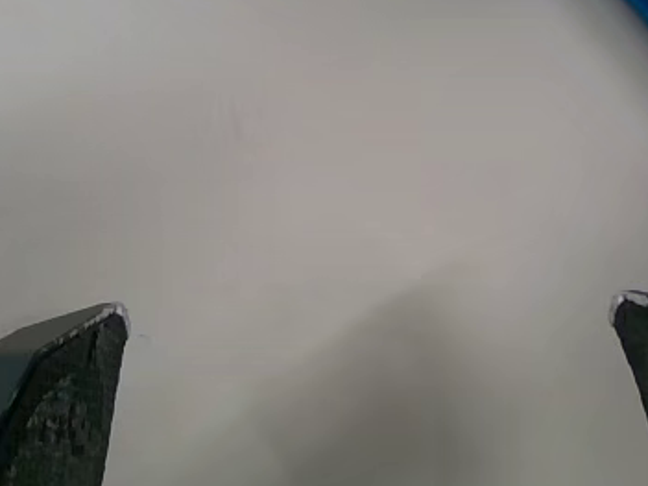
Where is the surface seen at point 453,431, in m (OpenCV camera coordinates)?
(0.024, 0.035, 0.134)

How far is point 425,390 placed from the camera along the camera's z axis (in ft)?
0.45

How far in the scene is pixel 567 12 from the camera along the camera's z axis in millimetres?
221

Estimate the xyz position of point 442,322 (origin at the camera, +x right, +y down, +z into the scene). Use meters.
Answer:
(0.024, 0.016, 0.147)

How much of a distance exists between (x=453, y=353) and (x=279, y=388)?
35 mm

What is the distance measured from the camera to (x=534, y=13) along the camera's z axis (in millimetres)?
217

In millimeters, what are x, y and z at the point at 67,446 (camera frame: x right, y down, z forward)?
(-28, 22, 78)

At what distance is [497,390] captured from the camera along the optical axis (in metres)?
0.14

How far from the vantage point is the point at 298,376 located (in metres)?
0.14

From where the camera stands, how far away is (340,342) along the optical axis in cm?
14.1

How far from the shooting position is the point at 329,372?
0.14 metres

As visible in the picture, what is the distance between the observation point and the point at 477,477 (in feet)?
0.42

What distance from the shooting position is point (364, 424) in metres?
0.13
